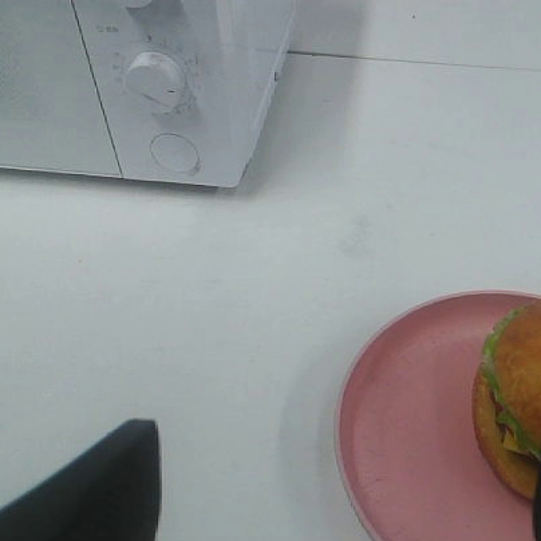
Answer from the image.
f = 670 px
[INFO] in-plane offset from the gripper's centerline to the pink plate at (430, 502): right: 4.5 centimetres, then down: 16.7 centimetres
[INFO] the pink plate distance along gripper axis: 20.4 centimetres
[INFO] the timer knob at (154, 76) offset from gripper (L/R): left: 12.2 centimetres
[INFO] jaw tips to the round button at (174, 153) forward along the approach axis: 40.5 centimetres
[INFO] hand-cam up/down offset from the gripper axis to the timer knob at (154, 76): up: 4.9 centimetres
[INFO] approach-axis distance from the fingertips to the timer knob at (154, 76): 35.8 centimetres
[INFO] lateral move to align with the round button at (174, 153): left: 12.6 centimetres
